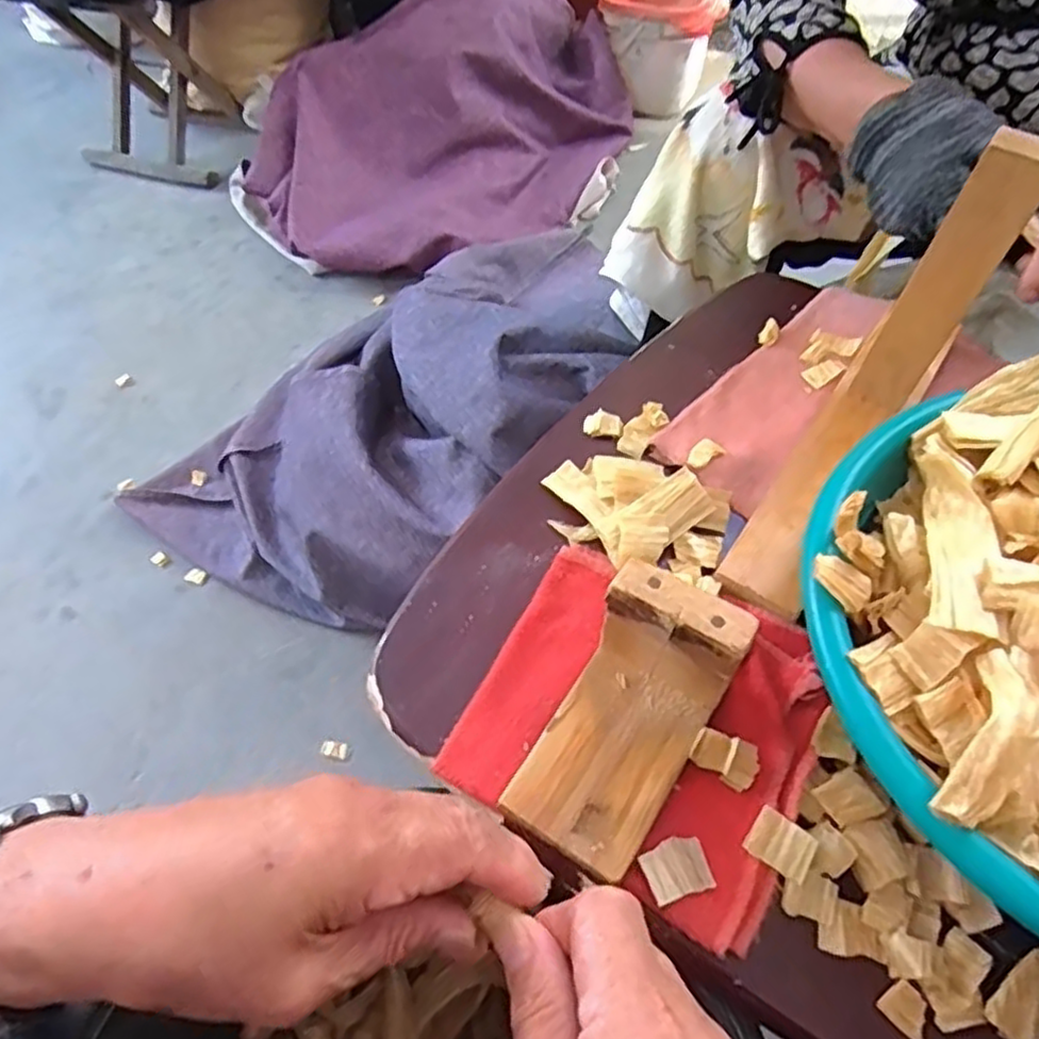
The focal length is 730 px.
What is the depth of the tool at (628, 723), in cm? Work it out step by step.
Opposite edges: (696, 587), (560, 851)
True size across the view ~ 12.5 cm
Size in the image = sqrt((696 - 560)**2 + (851 - 587)**2) = 297 px
Depth = focal length * true size / size in the image = 730 * 12.5 / 297 = 30.7 cm
